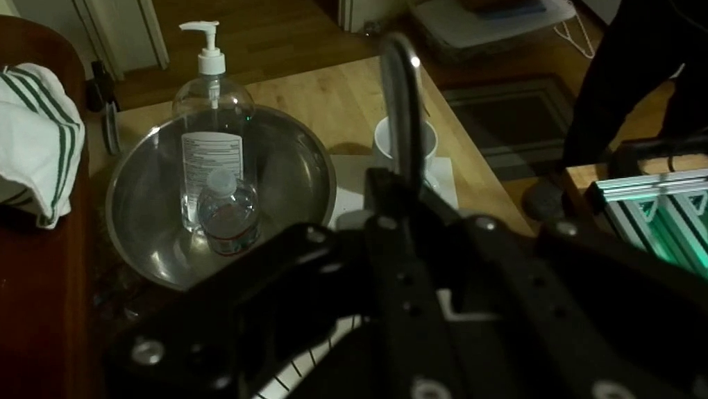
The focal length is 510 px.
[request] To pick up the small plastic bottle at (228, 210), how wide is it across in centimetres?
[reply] It measures about 6.4 cm.
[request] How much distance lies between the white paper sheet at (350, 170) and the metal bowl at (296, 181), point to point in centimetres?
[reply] The distance is about 13.1 cm.
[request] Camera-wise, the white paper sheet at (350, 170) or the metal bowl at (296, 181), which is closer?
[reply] The metal bowl is the nearer one.
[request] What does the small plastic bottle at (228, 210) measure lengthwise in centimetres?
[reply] It's 9.3 cm long.
